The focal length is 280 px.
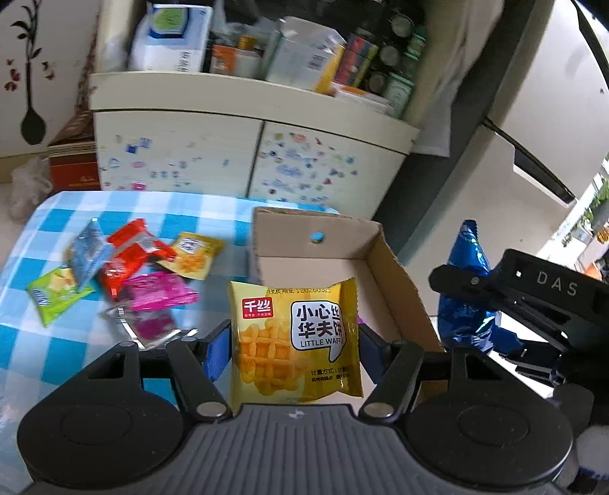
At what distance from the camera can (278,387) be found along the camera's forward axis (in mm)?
126

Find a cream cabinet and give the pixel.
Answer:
[244, 159]

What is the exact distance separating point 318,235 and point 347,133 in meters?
0.180

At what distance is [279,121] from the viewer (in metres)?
0.382

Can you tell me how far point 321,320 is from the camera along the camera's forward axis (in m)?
0.141

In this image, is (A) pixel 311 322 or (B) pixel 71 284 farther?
(B) pixel 71 284

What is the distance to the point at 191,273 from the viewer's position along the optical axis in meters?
0.318

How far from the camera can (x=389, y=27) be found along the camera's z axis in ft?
1.123

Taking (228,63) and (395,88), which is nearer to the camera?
(228,63)

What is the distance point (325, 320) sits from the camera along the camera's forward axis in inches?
5.54

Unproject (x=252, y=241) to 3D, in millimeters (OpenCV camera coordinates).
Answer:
(-49, -23, 314)

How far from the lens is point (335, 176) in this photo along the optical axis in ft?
1.563

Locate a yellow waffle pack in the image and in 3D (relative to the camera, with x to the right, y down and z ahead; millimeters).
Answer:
(295,339), at (0, 37, 134)

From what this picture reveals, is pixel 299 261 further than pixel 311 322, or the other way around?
pixel 299 261

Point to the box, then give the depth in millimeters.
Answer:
(396, 281), 363 millimeters

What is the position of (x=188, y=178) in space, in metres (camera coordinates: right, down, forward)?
(-0.174, -0.136, 0.420)

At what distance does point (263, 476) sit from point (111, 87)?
0.441 meters

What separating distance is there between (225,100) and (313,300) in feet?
1.083

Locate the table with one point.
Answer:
[46, 343]

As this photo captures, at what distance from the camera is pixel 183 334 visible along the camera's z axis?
10.21 inches

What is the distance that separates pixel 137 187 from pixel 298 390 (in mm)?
428
